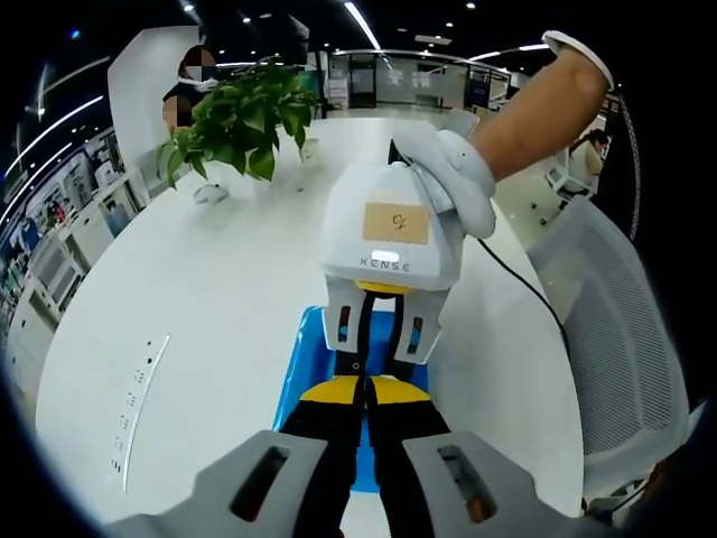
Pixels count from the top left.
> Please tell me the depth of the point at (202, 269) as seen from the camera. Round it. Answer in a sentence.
The point at (202, 269) appears at a camera distance of 35 centimeters.
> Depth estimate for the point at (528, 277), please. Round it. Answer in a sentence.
The point at (528, 277) lies at roughly 33 centimeters from the camera.
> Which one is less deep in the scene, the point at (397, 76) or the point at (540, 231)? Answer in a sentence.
Of the point at (397, 76) and the point at (540, 231), the one in front from the camera's view is the point at (540, 231).
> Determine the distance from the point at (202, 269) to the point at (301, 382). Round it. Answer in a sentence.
The distance of the point at (202, 269) from the point at (301, 382) is about 30 centimeters.
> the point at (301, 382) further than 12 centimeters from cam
yep
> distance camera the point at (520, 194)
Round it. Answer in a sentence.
Judging by eye, the point at (520, 194) is 214 centimeters from the camera.
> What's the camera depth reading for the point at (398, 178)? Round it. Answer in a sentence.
The distance from the camera to the point at (398, 178) is 10 centimeters.
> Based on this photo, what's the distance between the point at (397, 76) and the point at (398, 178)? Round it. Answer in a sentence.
A straight line from the point at (397, 76) to the point at (398, 178) would be 668 centimeters long.
